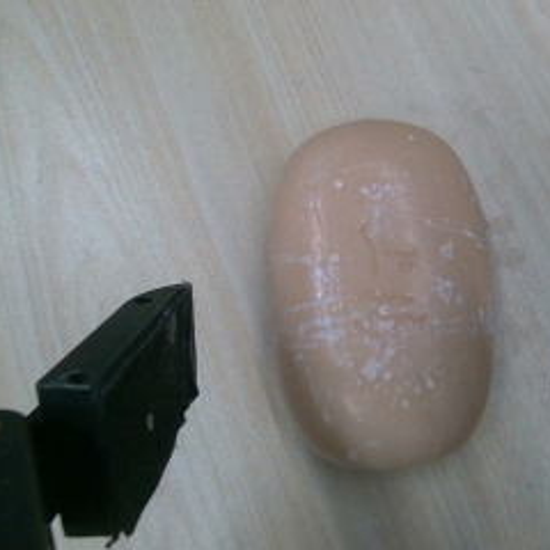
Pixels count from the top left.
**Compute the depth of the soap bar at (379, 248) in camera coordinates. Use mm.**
I'd estimate 123 millimetres.

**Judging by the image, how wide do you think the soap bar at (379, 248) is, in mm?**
About 56 millimetres, judging by the image.

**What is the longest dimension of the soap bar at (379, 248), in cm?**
It comes to about 8.9 centimetres.

